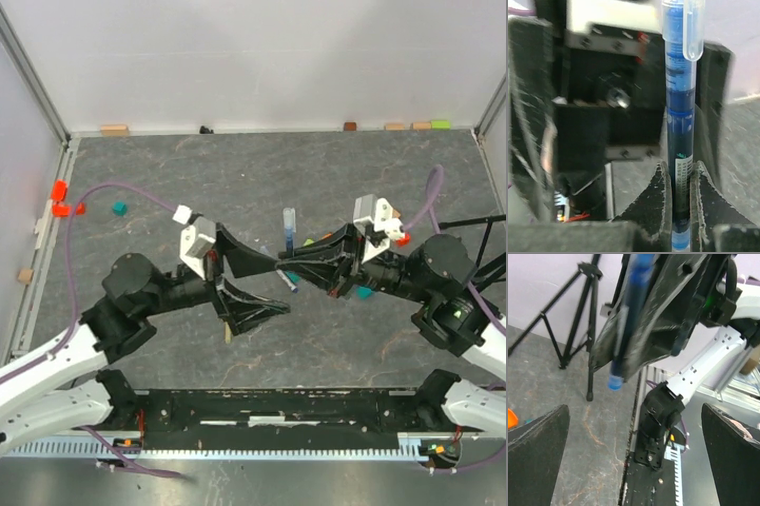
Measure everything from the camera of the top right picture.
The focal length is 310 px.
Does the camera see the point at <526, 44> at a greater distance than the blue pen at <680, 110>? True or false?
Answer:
true
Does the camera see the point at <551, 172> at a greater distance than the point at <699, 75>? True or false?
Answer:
false
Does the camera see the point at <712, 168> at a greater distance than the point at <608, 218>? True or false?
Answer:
false
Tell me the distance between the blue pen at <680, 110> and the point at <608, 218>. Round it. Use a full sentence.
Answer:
The vector from the blue pen at <680, 110> to the point at <608, 218> has a length of 0.51 m.
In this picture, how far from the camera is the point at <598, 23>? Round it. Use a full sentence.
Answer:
The point at <598, 23> appears at a camera distance of 0.20 m.
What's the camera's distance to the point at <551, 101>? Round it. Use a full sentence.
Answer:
The estimated depth of the point at <551, 101> from the camera is 0.17 m.
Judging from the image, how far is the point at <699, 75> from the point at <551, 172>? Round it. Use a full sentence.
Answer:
The distance from the point at <699, 75> to the point at <551, 172> is 0.11 m.
